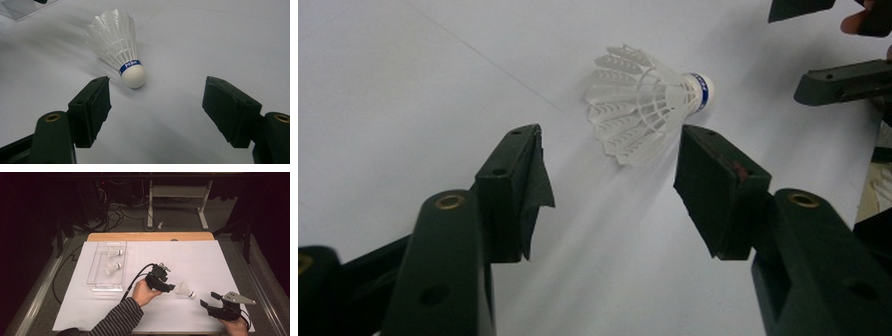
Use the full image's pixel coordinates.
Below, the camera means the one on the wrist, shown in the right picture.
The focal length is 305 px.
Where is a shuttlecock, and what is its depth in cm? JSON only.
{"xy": [644, 105], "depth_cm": 19.9}
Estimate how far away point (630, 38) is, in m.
0.219
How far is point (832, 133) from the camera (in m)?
0.233
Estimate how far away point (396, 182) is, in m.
0.154
